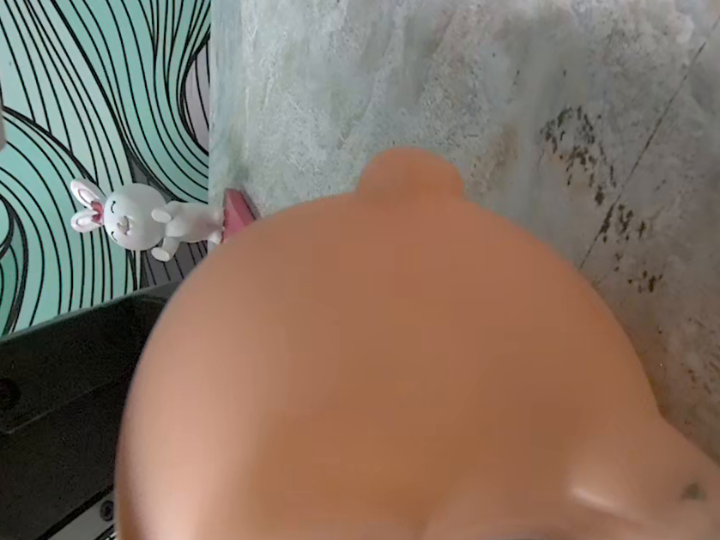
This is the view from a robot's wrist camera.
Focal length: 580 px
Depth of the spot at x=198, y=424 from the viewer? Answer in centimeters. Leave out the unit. 9
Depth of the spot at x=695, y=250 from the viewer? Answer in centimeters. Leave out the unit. 11
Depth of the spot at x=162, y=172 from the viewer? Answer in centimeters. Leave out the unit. 64
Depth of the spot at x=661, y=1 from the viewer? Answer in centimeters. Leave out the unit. 12
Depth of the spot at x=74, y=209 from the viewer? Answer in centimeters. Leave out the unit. 63
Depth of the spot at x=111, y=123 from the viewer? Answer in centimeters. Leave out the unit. 62
